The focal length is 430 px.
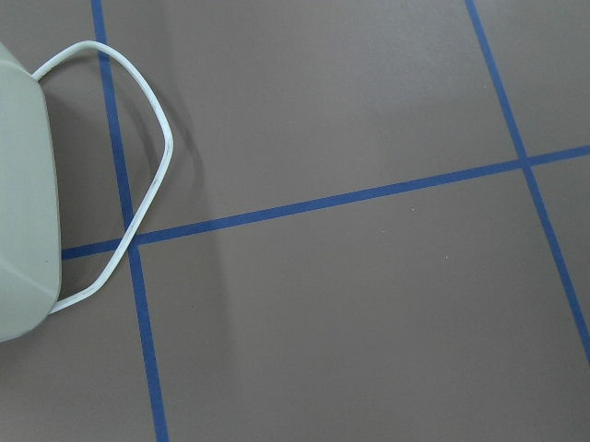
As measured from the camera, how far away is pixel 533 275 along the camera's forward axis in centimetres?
42.2

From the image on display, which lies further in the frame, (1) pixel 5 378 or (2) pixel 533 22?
(2) pixel 533 22

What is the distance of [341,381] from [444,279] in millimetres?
139

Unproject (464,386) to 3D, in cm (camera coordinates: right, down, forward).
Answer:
(15.6, 15.1, 39.5)

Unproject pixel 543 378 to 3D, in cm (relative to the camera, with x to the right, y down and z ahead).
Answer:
(23.5, 14.7, 40.2)

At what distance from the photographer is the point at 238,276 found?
15.67 inches

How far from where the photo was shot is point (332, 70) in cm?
45.0

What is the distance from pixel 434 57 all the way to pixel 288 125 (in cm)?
18.0

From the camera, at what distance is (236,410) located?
14.74 inches

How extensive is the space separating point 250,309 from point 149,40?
0.960 feet

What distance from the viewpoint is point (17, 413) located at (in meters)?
0.359

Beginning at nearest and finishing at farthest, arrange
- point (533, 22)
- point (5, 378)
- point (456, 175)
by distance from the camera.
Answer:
point (5, 378), point (456, 175), point (533, 22)

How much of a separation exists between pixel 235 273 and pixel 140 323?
94 millimetres

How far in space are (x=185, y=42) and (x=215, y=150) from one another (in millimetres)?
122

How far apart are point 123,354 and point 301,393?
0.161 m

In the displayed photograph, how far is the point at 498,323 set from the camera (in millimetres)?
409

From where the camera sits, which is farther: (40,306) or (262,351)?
(262,351)

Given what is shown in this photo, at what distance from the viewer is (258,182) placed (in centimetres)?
41.8

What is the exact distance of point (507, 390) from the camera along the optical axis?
15.63 inches

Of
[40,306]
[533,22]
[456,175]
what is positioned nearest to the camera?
[40,306]

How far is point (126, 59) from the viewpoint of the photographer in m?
0.433

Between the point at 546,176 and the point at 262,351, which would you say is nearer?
the point at 262,351

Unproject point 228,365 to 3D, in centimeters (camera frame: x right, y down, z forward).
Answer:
(-6.0, 12.7, 38.2)
